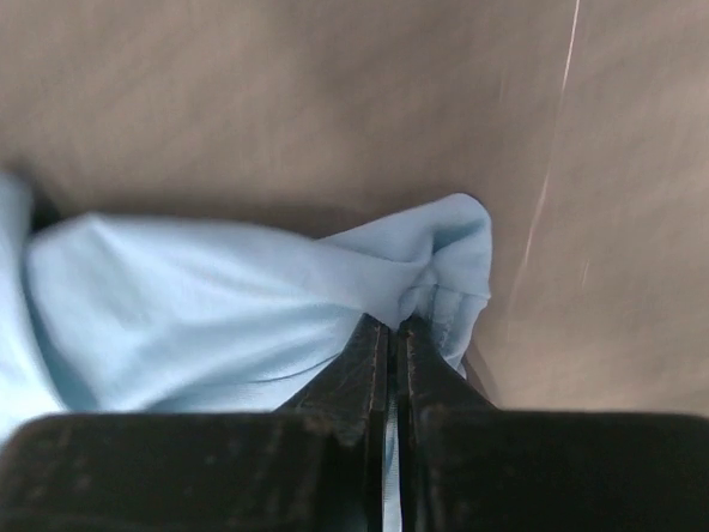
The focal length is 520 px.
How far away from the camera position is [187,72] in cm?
14.2

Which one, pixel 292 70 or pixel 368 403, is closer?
pixel 368 403

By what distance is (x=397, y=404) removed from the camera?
0.087 meters

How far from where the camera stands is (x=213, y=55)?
138 mm

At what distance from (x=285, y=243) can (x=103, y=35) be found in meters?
0.074

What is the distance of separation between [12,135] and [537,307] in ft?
0.547

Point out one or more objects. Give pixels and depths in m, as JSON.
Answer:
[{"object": "shirt", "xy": [194, 315], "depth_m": 0.161}]

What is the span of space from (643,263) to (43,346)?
18.7cm

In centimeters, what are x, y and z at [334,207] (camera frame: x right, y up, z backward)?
(-0.5, 1.6, -14.5)

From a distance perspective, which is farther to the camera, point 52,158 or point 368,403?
point 52,158

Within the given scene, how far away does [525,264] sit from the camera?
0.135 m

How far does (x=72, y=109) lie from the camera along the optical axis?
15.9 centimetres

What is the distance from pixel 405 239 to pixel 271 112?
49 millimetres

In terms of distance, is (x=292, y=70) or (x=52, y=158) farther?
(x=52, y=158)

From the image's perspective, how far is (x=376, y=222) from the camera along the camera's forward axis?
13.7cm

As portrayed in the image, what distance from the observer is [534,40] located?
0.112 metres

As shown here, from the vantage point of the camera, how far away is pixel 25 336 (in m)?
0.176

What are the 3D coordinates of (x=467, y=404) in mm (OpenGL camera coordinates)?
(18, -22, -81)
